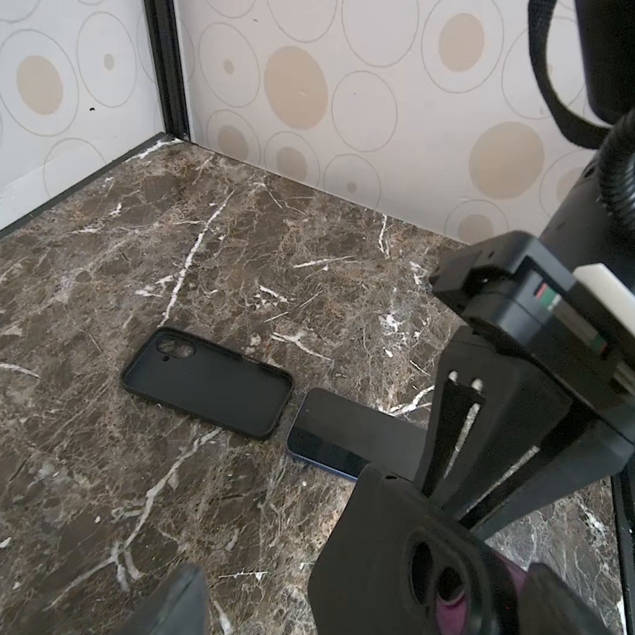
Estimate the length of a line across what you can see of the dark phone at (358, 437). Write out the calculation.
Physical size ≈ 6.8 cm
Edge pixels: (343, 477), (369, 408)
Size in pixels = sqrt((369 - 343)^2 + (477 - 408)^2) = 74 px
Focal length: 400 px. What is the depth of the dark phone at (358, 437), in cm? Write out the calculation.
Depth = focal length * physical size / size in pixels = 400 * 6.8 / 74 = 36.8 cm
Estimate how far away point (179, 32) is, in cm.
60.5
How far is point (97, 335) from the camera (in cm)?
39.5
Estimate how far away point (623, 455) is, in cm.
13.1
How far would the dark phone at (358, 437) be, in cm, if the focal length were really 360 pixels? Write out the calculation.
Depth = focal length * physical size / size in pixels = 360 * 6.8 / 74 = 33.1 cm
